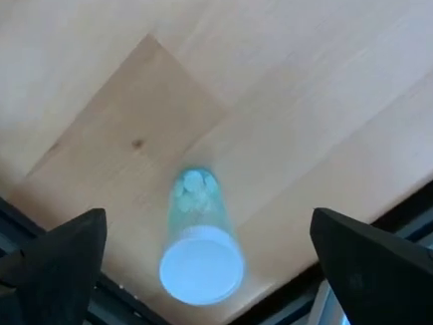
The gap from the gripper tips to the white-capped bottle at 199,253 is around 1.5 centimetres.
